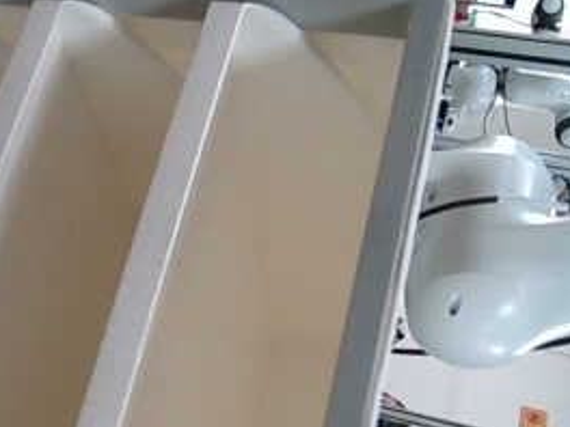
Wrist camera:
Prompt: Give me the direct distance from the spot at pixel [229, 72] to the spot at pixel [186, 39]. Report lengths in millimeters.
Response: 34 millimeters

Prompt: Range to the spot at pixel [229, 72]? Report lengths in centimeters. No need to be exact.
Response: 28 centimeters

